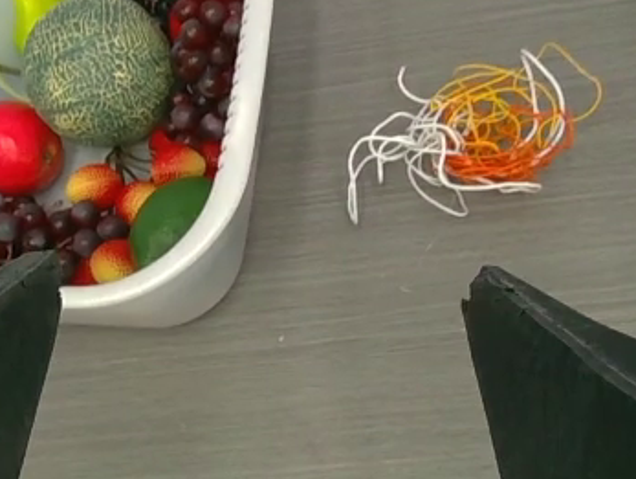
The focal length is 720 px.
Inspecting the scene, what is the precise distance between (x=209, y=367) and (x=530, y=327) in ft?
1.396

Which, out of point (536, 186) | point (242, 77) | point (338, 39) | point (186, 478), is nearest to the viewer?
point (242, 77)

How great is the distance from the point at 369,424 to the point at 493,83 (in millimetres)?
286

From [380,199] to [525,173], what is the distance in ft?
0.358

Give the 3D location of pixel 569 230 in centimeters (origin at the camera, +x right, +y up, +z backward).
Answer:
(18.1, 0.7, -53.1)

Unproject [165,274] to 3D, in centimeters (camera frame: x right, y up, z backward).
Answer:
(-8.4, -1.9, -39.1)

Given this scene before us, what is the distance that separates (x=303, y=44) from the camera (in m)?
0.622

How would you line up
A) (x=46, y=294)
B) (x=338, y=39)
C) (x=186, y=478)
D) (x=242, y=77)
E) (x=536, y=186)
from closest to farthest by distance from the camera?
(x=46, y=294) < (x=242, y=77) < (x=186, y=478) < (x=536, y=186) < (x=338, y=39)

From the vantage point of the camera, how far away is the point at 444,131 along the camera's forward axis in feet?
1.819

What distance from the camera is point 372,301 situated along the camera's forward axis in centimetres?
52.6

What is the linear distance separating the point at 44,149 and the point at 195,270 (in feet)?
0.649

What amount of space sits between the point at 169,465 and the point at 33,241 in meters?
0.181

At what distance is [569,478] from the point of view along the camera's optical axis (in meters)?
0.104

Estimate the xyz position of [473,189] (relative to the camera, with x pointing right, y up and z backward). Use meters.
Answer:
(0.117, 0.038, -0.551)

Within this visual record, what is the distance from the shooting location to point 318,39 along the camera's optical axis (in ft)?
2.040

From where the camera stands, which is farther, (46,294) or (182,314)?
(182,314)

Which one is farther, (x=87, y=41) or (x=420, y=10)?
(x=420, y=10)

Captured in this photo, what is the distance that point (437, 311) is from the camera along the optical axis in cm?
51.9

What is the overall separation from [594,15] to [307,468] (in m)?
0.429

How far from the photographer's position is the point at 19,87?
1.993 feet

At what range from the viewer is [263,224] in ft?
1.833

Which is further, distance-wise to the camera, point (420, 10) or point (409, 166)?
point (420, 10)

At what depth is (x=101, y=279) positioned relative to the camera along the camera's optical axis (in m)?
0.478
